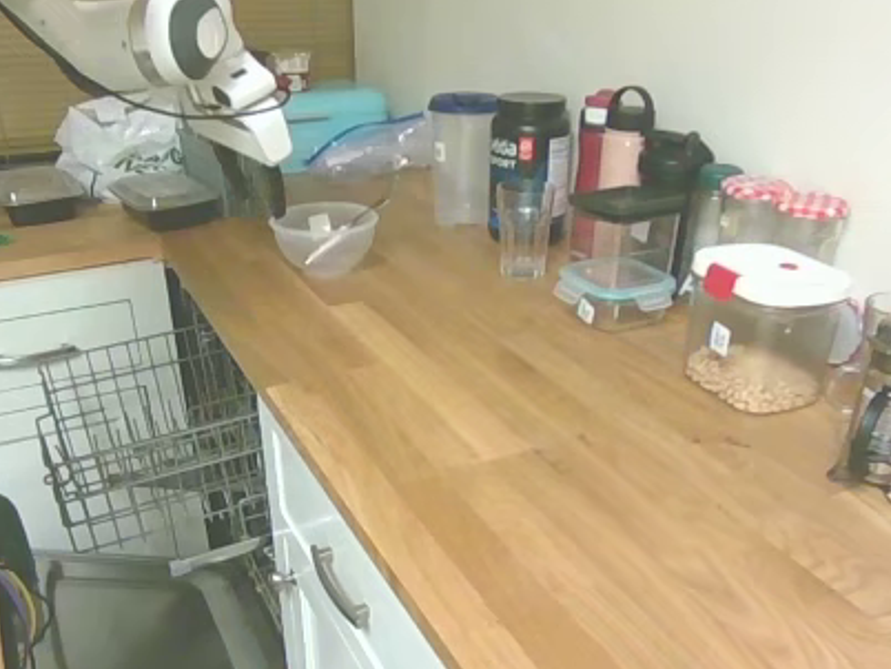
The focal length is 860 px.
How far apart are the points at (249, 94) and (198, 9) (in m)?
0.12
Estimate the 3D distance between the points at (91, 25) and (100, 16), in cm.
1.3
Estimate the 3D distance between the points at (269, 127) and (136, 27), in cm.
18.7
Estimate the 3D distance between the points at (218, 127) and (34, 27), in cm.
27.7
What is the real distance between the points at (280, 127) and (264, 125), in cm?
2.2
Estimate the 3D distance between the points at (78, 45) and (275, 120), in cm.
22.8
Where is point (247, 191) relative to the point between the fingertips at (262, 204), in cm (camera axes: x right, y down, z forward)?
-2.6, -2.4, 2.0
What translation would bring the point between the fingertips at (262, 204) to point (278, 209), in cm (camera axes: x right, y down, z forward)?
2.9, 1.6, -4.0
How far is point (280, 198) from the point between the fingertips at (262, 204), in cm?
5.9
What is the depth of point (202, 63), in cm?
94.1
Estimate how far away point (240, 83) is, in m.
1.02
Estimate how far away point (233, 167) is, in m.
1.19
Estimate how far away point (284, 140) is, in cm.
106.5
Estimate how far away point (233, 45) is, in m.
1.03
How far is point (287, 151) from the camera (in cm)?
107.3
